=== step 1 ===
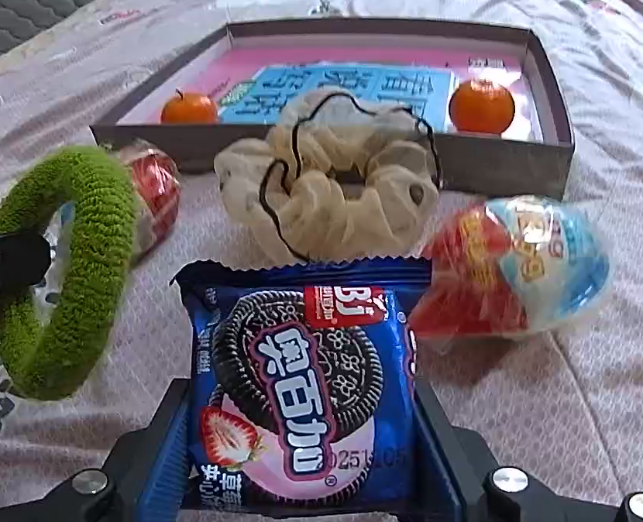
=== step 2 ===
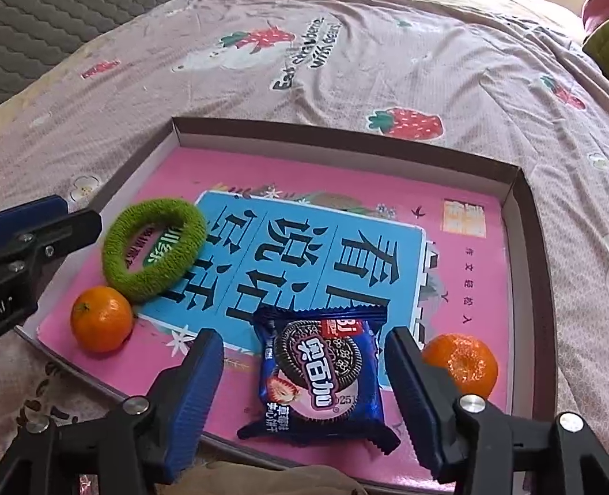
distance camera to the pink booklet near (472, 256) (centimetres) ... 21
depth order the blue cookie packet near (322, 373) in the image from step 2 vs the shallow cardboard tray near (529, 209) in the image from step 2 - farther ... shallow cardboard tray
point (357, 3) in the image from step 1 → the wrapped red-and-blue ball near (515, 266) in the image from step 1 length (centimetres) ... 50
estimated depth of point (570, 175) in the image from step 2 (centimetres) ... 26
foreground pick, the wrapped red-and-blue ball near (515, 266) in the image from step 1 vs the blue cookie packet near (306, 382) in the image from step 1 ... blue cookie packet
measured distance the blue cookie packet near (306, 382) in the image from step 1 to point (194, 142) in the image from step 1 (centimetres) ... 21
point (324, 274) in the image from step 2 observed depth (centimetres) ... 21
